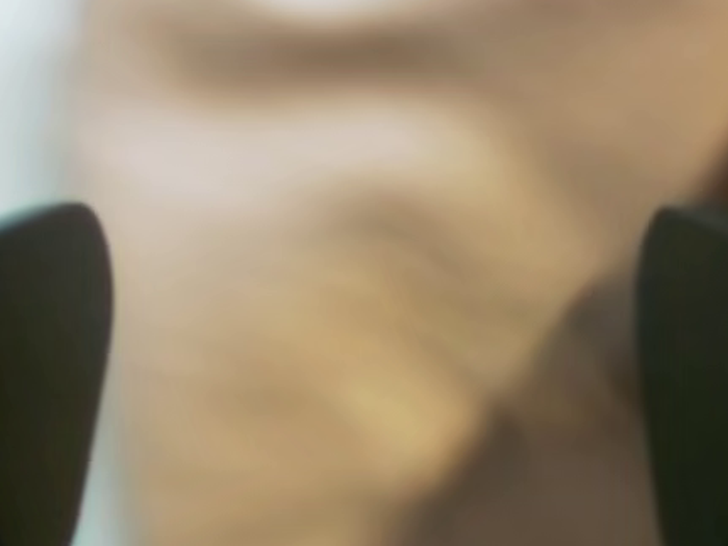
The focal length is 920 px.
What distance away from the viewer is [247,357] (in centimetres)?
14.2

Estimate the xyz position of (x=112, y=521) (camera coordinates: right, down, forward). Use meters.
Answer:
(-0.039, 0.039, 0.143)

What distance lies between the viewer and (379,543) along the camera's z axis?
14.0 centimetres

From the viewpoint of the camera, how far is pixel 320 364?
14.1cm

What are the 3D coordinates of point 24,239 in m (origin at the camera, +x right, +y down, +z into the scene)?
(-0.031, -0.003, 0.087)

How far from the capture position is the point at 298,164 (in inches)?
5.68

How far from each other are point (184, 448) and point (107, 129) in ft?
0.171

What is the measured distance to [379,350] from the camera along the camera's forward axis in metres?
0.141

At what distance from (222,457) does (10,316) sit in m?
0.063

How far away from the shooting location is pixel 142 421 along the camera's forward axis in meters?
0.143

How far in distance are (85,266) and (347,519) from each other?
63mm

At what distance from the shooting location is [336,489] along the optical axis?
0.141 metres

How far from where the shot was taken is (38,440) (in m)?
0.089

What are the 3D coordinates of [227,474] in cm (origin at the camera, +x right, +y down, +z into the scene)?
(-2.1, 3.1, 14.2)

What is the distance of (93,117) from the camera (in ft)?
0.491

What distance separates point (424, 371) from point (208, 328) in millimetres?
34
